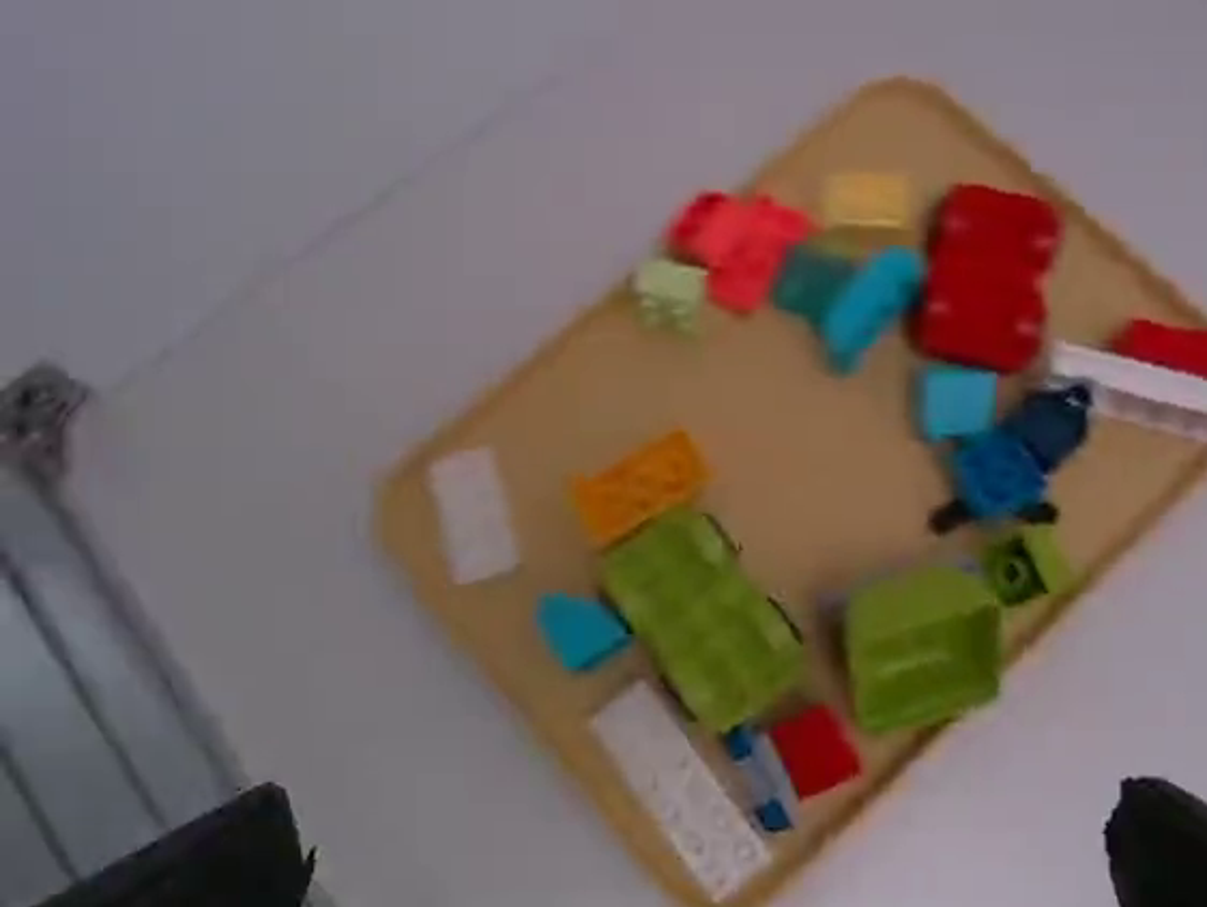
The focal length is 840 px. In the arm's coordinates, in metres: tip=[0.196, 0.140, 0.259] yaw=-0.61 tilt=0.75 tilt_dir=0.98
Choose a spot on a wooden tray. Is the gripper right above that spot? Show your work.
Wooden tray: pixel (800, 484)
Spot straight below the gripper: (725, 792)
Offset right in the image ≈ 0.038 m
Offset up in the image ≈ 0.143 m
Image right, in the arm's axes = (cos(yaw), sin(yaw)) = (cos(-0.61), sin(-0.61)) = (0.820, -0.573)
Image up, in the arm's axes = (-sin(yaw), cos(yaw)) = (0.573, 0.820)
Move = offset right * image right + offset up * image up = 0.038 * (0.820, -0.573) + 0.143 * (0.573, 0.820) = (0.113, 0.095) m
Goal = tip + move = (0.196, 0.140) + (0.113, 0.095) = (0.309, 0.235) m
Distance to move = sqrt(0.113^2 + 0.095^2) = 0.148 m
Lined up (within 0.02 m)? 0.148 >= 0.02, so no
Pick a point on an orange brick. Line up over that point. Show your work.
Orange brick: pixel (638, 484)
Spot straight below the gripper: (725, 792)
Offset right in the image ≈ -0.038 m
Offset up in the image ≈ 0.137 m
Image right, in the arm's axes = (cos(yaw), sin(yaw)) = (cos(-0.61), sin(-0.61)) = (0.820, -0.573)
Image up, in the arm's axes = (-sin(yaw), cos(yaw)) = (0.573, 0.820)
Move = offset right * image right + offset up * image up = -0.038 * (0.820, -0.573) + 0.137 * (0.573, 0.820) = (0.047, 0.134) m
Goal = tip + move = (0.196, 0.140) + (0.047, 0.134) = (0.243, 0.274) m
Distance to move = sqrt(0.047^2 + 0.134^2) = 0.142 m
Lined up before the move (within 0.02 m)? 0.142 >= 0.02, so no
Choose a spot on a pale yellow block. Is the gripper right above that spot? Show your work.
Pale yellow block: pixel (866, 205)
Spot straight below the gripper: (725, 792)
Offset right in the image ≈ 0.077 m
Offset up in the image ≈ 0.287 m
Image right, in the arm's axes = (cos(yaw), sin(yaw)) = (cos(-0.61), sin(-0.61)) = (0.820, -0.573)
Image up, in the arm's axes = (-sin(yaw), cos(yaw)) = (0.573, 0.820)
Move = offset right * image right + offset up * image up = 0.077 * (0.820, -0.573) + 0.287 * (0.573, 0.820) = (0.228, 0.191) m
Goal = tip + move = (0.196, 0.140) + (0.228, 0.191) = (0.424, 0.331) m
Distance to move = sqrt(0.228^2 + 0.191^2) = 0.297 m
Lined up (within 0.02 m)? 0.297 >= 0.02, so no
